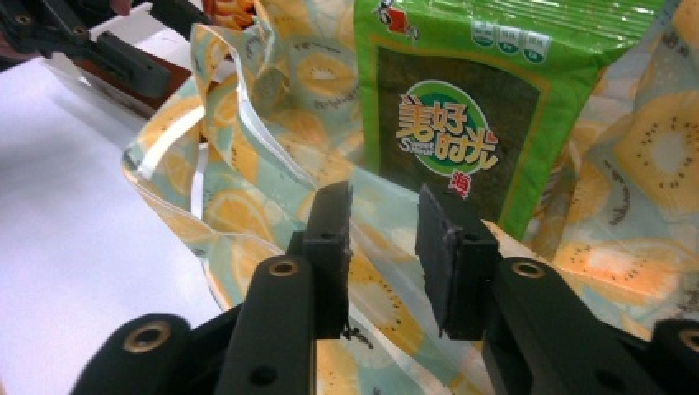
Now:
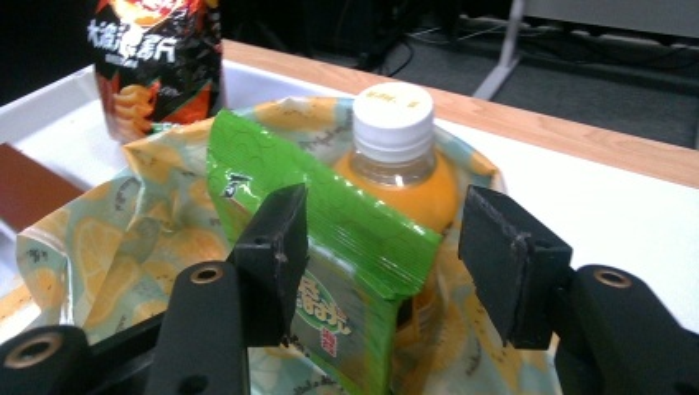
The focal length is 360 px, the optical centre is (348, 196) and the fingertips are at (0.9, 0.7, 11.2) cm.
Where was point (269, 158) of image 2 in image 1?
out of view
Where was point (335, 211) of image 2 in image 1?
out of view
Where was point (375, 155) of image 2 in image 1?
out of view
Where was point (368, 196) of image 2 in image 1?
out of view
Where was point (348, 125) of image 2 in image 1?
out of view
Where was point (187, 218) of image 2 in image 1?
[292, 97]
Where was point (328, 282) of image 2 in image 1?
[490, 90]
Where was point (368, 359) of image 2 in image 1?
[517, 186]
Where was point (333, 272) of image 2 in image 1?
[506, 66]
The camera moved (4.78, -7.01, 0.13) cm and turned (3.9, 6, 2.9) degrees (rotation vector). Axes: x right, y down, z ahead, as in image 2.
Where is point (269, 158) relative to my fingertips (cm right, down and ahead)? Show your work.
Match in image 1: out of view, so can't triangulate
Estimated depth ≈ 14.4 cm
Right of the camera = (x - centre x) · depth / focal length = (269 - 348) · 14.4 / 360 = -3.2 cm
Down from the camera = (y - centre y) · depth / focal length = (158 - 196) · 14.4 / 360 = -1.5 cm
From the fingertips = (right, down, depth) - fingertips = (-3.2, -1.5, 14.4) - (0.9, 0.7, 11.2) = (-4.1, -2.2, 3.2) cm
If I closed now, would that point be between the fingertips? no
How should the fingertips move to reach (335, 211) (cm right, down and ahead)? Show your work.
Match in image 1: out of view, so can't triangulate
Estimated depth ≈ 12.8 cm
Right of the camera = (x - centre x) · depth / focal length = (335 - 348) · 12.8 / 360 = -0.5 cm
Down from the camera = (y - centre y) · depth / focal length = (211 - 196) · 12.8 / 360 = 0.5 cm
From the fingertips = (right, down, depth) - fingertips = (-0.5, 0.5, 12.8) - (0.9, 0.7, 11.2) = (-1.4, -0.2, 1.6) cm
If I closed now, would that point be between the fingertips? no
